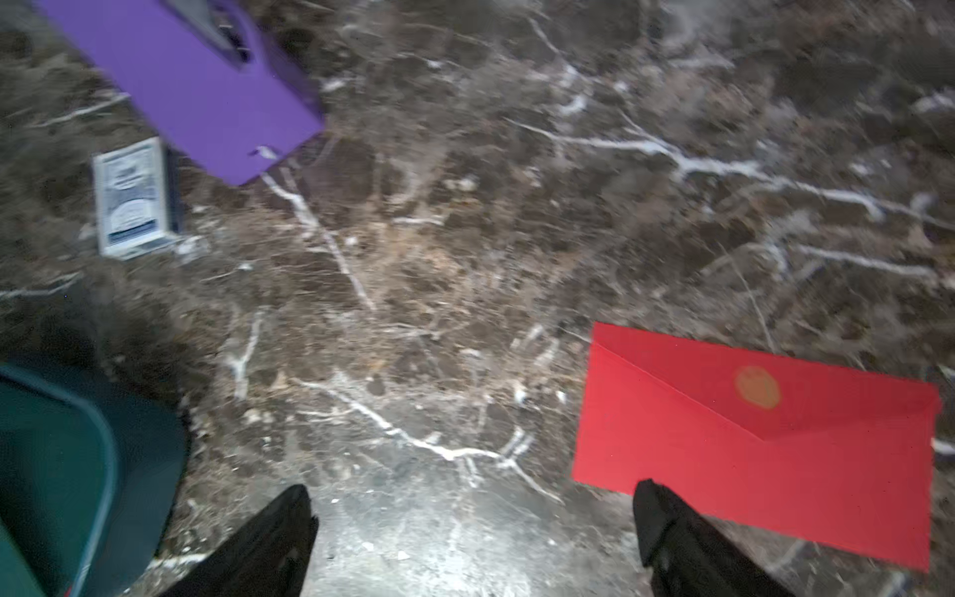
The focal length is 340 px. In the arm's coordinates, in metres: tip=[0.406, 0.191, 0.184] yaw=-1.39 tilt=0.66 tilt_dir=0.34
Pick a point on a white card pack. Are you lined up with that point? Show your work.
White card pack: at (137, 220)
Where the gripper would land if lowered straight down: (501, 421)
Gap right in the picture ≈ -0.321 m
Gap up in the picture ≈ 0.155 m
Picture right, in the arm's axes = (cos(yaw), sin(yaw)) = (cos(-1.39), sin(-1.39)) = (0.180, -0.984)
Picture up, in the arm's axes = (-sin(yaw), cos(yaw)) = (0.984, 0.180)
Move = gap right × picture right + gap up × picture up = -0.321 × (0.180, -0.984) + 0.155 × (0.984, 0.180) = (0.095, 0.344) m
New position = tip + move = (0.406, 0.191) + (0.095, 0.344) = (0.501, 0.535) m
Length of the move = √(0.095² + 0.344²) = 0.357 m
Lined up (within 0.02 m)? 0.357 ≥ 0.02, so no
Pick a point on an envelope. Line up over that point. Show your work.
Envelope: at (791, 446)
Where the gripper would land if lowered straight down: (501, 421)
Gap right in the picture ≈ 0.199 m
Gap up in the picture ≈ -0.011 m
Picture right, in the arm's axes = (cos(yaw), sin(yaw)) = (cos(-1.39), sin(-1.39)) = (0.180, -0.984)
Picture up, in the arm's axes = (-sin(yaw), cos(yaw)) = (0.984, 0.180)
Move = gap right × picture right + gap up × picture up = 0.199 × (0.180, -0.984) + (-0.011) × (0.984, 0.180) = (0.025, -0.198) m
New position = tip + move = (0.406, 0.191) + (0.025, -0.198) = (0.431, -0.007) m
Length of the move = √(0.025² + (-0.198)²) = 0.200 m
Lined up to begin with (within 0.02 m)? 0.200 ≥ 0.02, so no
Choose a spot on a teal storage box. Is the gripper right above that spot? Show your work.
Teal storage box: at (91, 444)
Where the gripper would land if lowered straight down: (501, 421)
Gap right in the picture ≈ -0.323 m
Gap up in the picture ≈ -0.020 m
Picture right, in the arm's axes = (cos(yaw), sin(yaw)) = (cos(-1.39), sin(-1.39)) = (0.180, -0.984)
Picture up, in the arm's axes = (-sin(yaw), cos(yaw)) = (0.984, 0.180)
Move = gap right × picture right + gap up × picture up = -0.323 × (0.180, -0.984) + (-0.020) × (0.984, 0.180) = (-0.078, 0.314) m
New position = tip + move = (0.406, 0.191) + (-0.078, 0.314) = (0.328, 0.505) m
Length of the move = √((-0.078)² + 0.314²) = 0.324 m
Lined up (within 0.02 m)? 0.324 ≥ 0.02, so no
